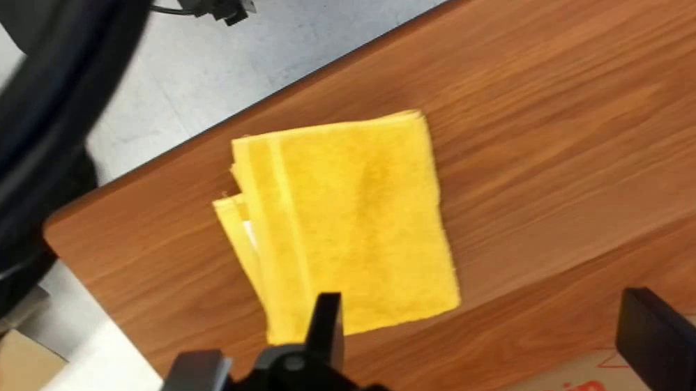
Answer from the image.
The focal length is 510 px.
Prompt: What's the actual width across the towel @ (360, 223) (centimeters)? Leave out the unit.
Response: 17.4

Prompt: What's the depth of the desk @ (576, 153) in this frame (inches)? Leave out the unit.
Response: 16.7

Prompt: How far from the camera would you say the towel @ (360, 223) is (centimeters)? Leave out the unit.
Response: 41.0

